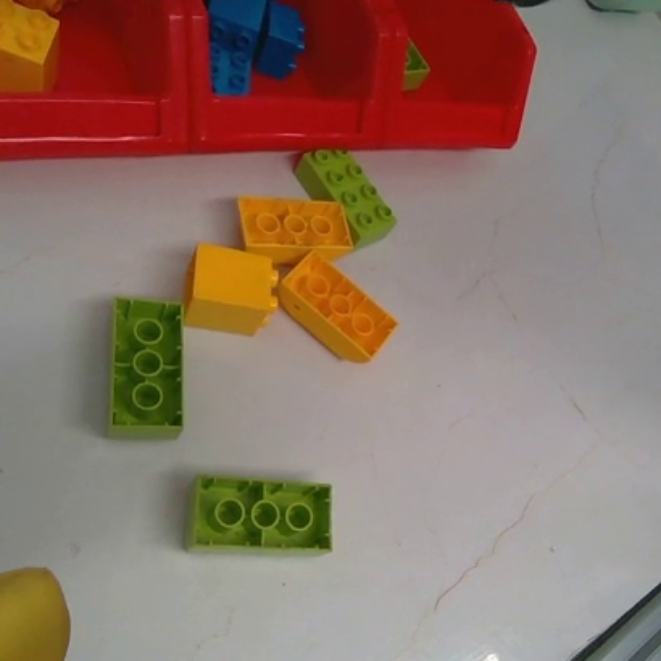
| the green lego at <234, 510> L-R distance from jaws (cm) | left: 6.3 |
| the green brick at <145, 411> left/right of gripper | left |
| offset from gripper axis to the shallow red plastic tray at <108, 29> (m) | left: 0.157 / up: 0.089 |
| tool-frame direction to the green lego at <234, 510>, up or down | down |
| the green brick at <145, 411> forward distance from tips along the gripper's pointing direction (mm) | 170 |
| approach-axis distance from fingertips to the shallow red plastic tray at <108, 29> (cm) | 34.6 |
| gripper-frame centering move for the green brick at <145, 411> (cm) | left: 10.1 / down: 6.7 |
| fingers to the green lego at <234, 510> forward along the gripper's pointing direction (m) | 0.158 |
